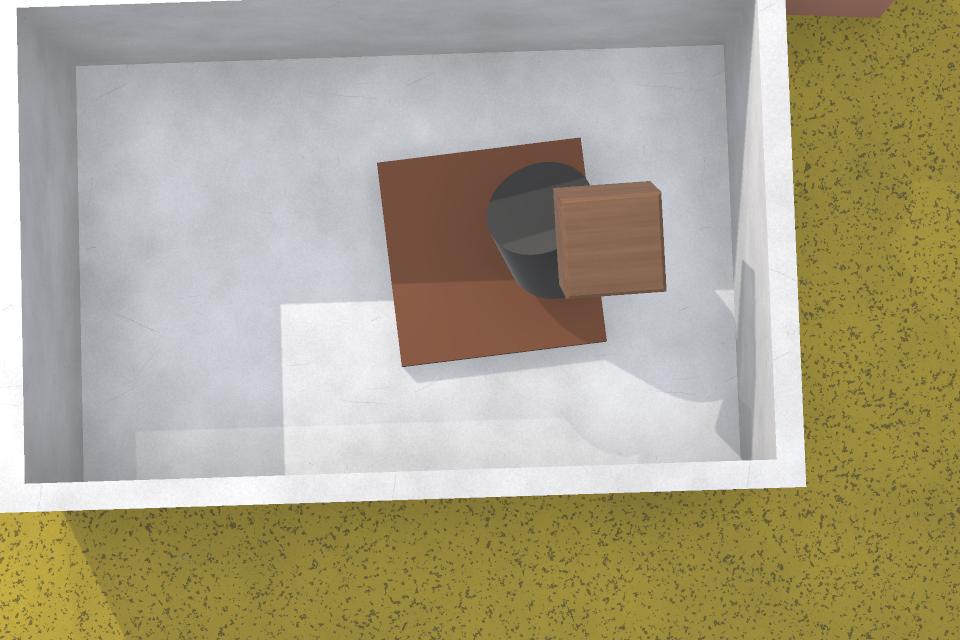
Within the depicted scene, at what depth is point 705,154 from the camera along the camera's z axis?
931mm

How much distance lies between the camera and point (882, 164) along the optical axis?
0.934 m

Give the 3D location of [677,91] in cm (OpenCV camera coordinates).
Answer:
(8.5, -9.8, 93.3)

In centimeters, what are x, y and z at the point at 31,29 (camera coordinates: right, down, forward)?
(-17.4, -11.3, 84.5)

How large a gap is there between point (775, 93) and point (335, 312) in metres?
0.222

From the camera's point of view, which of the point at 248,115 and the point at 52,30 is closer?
the point at 52,30

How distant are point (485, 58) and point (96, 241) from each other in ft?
0.605

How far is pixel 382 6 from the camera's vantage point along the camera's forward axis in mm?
837

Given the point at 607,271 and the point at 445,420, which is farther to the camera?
the point at 445,420

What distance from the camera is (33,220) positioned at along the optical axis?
2.746 ft

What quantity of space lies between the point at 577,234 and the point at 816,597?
0.205 m

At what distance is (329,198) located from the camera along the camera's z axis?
0.931 metres

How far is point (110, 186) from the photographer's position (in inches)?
36.68

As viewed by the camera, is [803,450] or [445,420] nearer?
[803,450]

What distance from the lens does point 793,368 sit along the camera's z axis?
0.808 m

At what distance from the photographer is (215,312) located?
928mm

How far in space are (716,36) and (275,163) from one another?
7.69 inches
